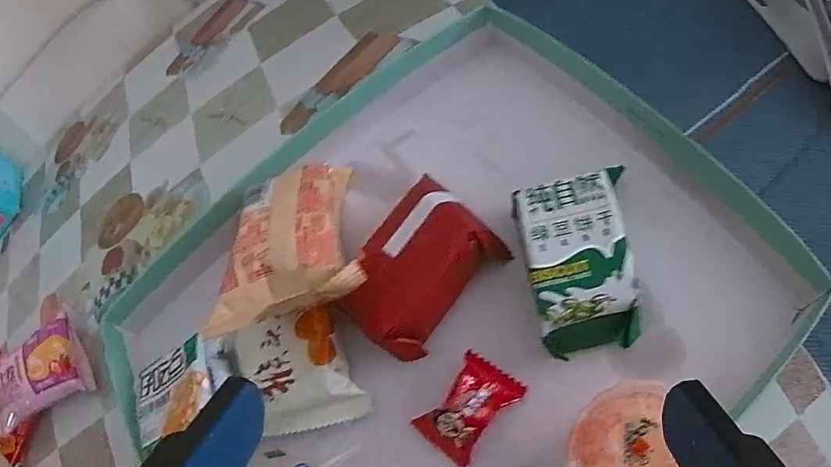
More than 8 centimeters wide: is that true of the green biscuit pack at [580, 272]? no
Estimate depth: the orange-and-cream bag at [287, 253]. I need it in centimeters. 17.1 centimeters
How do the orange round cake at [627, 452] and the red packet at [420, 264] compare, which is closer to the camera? the orange round cake
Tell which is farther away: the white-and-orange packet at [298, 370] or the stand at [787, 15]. the stand
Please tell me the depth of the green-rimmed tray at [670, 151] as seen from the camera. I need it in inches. 8.0 inches
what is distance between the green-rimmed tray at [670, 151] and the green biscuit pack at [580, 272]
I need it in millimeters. 78 millimeters
